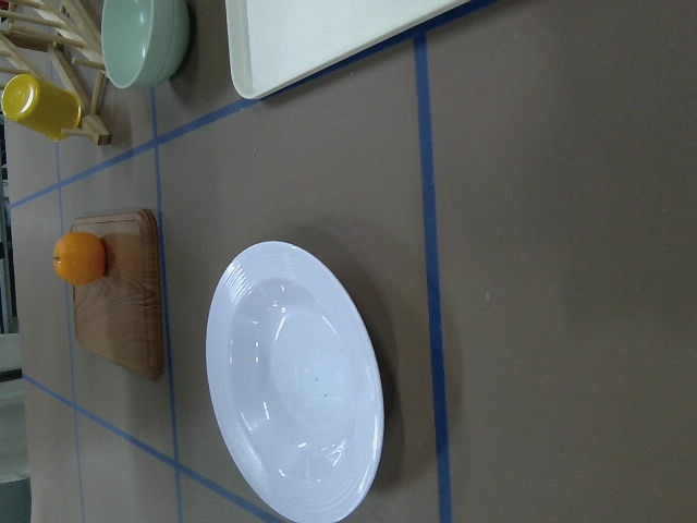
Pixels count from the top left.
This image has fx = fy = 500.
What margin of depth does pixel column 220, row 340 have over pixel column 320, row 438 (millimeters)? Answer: Approximately 68 mm
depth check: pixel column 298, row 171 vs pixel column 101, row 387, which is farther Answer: Pixel column 101, row 387
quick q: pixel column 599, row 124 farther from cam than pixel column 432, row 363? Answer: No
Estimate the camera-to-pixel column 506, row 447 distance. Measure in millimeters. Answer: Approximately 301 mm
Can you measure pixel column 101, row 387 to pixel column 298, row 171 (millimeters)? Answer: Approximately 578 mm
